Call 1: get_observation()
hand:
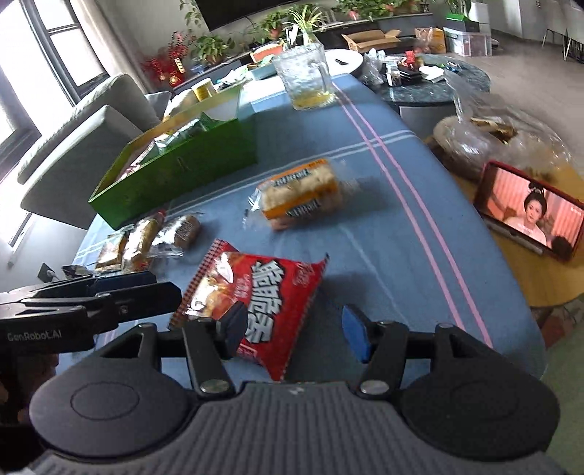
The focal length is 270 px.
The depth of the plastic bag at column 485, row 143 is 278 mm.
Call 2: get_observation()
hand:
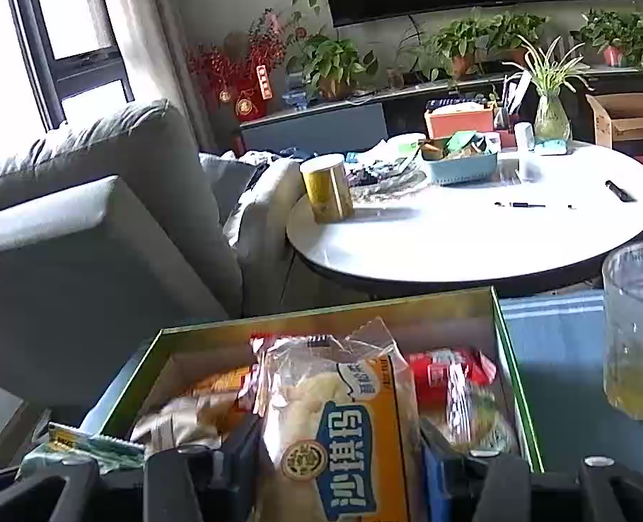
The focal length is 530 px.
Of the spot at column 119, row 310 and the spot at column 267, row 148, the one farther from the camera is the spot at column 267, row 148.
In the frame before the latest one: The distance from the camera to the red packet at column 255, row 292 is 176 mm.
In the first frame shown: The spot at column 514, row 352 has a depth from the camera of 114 mm.
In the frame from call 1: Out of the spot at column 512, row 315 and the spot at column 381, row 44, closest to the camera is the spot at column 512, row 315.
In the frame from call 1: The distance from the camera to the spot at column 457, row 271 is 163 mm.
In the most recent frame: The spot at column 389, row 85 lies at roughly 2373 mm from the camera.
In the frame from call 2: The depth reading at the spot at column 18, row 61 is 1596 mm.
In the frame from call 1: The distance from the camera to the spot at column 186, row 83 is 2018 mm.
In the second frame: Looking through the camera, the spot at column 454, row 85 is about 2202 mm away.
